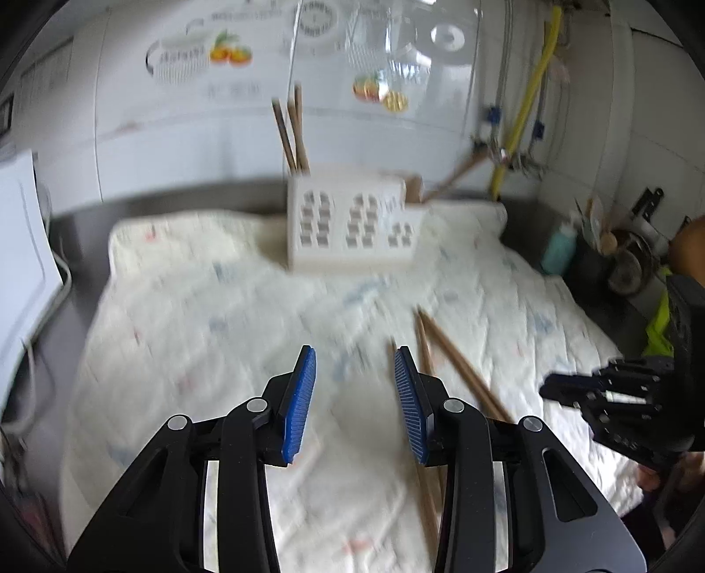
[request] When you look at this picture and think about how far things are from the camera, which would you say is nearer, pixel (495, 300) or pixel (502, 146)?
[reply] pixel (495, 300)
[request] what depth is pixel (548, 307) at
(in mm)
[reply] 378
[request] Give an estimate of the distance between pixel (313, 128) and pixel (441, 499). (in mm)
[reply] 476
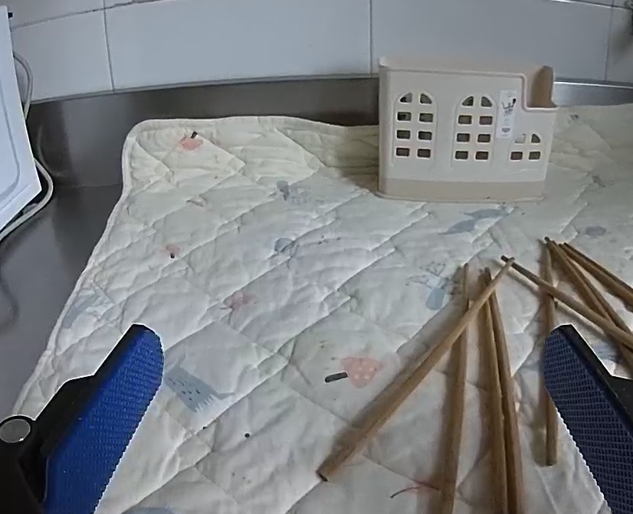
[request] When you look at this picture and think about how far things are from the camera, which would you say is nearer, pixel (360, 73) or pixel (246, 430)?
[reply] pixel (246, 430)
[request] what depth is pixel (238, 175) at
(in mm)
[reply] 546
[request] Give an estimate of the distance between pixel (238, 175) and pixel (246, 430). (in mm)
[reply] 349
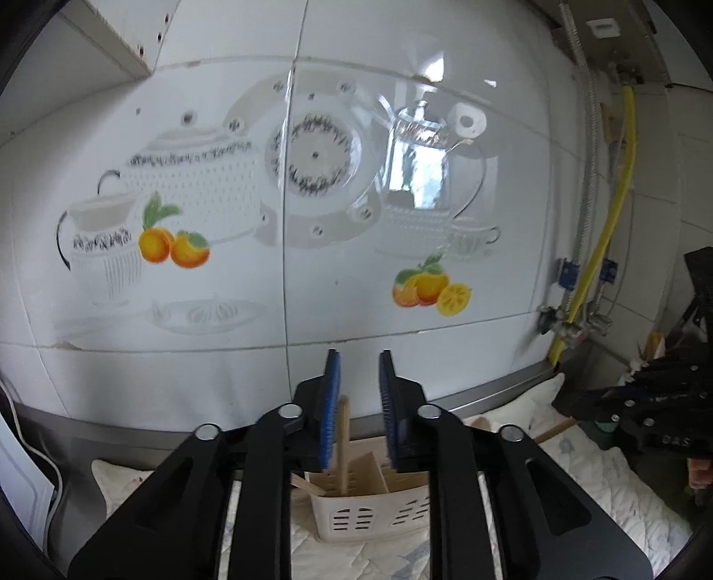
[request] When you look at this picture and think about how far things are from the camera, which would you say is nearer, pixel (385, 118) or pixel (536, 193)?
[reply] pixel (385, 118)
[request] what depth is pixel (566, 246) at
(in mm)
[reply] 334
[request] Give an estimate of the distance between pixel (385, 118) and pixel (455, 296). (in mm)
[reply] 193
